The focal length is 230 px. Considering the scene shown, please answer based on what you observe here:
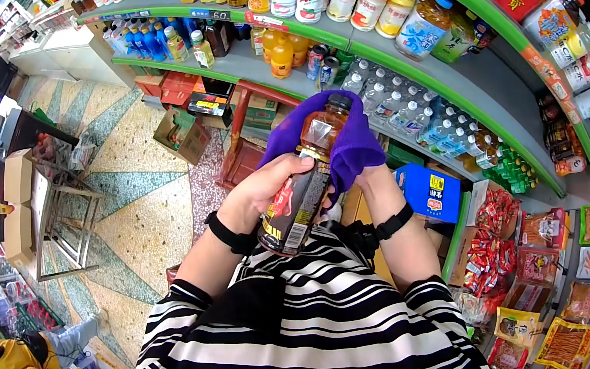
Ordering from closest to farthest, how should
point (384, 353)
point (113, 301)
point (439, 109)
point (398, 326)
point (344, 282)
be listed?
point (384, 353) < point (398, 326) < point (344, 282) < point (439, 109) < point (113, 301)

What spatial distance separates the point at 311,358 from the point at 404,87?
2.839ft

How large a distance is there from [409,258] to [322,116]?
253 mm

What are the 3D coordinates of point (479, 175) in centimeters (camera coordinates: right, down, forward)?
(87.8, -5.1, 85.4)

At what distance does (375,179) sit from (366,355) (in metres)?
0.245

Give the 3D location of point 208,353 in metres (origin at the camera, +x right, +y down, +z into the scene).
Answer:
(-0.087, 0.166, 0.175)

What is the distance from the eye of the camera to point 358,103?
27.9 centimetres

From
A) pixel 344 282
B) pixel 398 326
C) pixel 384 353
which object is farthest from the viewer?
pixel 344 282

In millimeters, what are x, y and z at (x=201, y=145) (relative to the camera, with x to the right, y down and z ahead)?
(-536, -227, 1251)

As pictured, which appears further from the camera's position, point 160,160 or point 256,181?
point 160,160

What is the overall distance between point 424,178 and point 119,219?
1694 mm

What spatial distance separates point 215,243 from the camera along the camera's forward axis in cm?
32.3

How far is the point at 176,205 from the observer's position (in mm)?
1276

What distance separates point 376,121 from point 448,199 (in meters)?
0.432

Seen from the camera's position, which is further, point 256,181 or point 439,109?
point 439,109

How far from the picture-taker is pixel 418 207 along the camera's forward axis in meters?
0.771

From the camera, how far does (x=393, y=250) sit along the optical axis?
0.345 meters

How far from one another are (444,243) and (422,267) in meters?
0.998

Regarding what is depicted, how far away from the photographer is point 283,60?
2.469ft

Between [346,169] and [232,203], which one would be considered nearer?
[346,169]

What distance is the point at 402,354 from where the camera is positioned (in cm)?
16.5

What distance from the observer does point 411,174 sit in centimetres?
79.7

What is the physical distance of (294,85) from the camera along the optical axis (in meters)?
0.876
